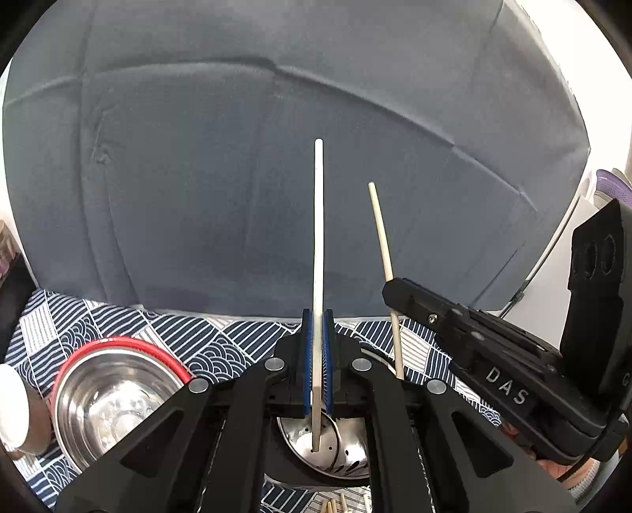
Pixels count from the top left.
the spot at pixel (348, 141) depth from viewpoint = 20.8cm
the red basket depth (from camera) = 18.4cm
